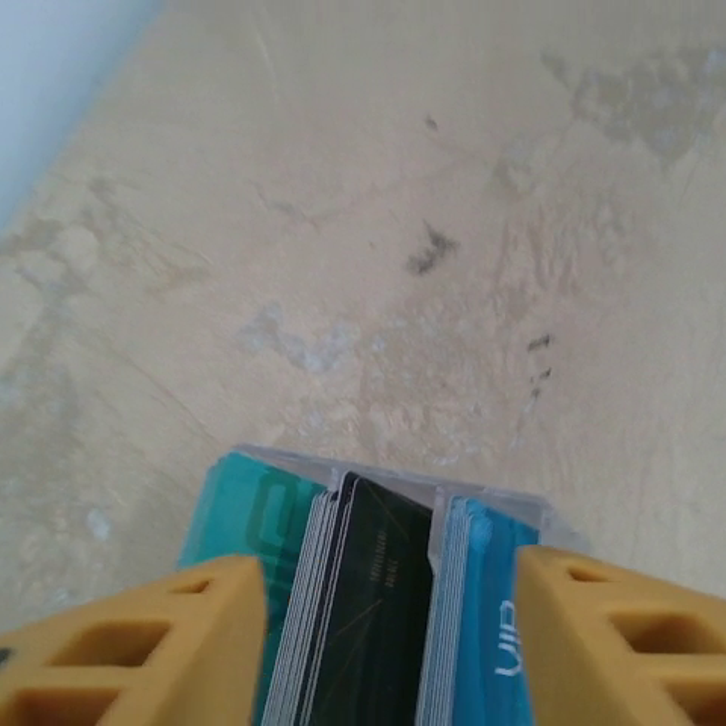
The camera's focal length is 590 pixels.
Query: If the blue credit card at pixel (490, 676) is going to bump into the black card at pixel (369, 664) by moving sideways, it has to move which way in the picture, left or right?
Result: Left
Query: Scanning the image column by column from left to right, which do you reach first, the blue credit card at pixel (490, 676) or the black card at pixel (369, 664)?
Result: The black card
